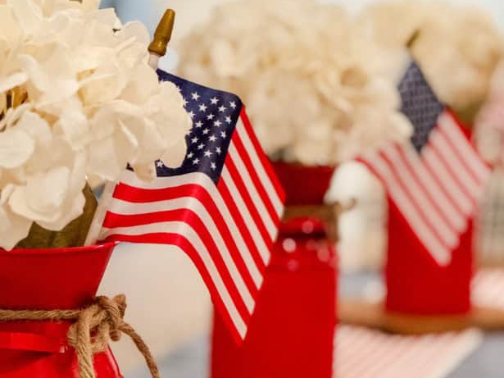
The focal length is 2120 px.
[request] Does the flag red and white stripes @ <209, 203> appear deeper in the image than pixel <393, 299>? Write 1 for yes and 0 for no.
[reply] 0
[request] What distance separates the twine wrapped around jar @ <85, 343> from the camera? Use feet. Leave out the unit.
[reply] 3.6
[request] Distance of pixel <415, 198> from the lens? Use feet. Leave out the unit.
[reply] 6.0
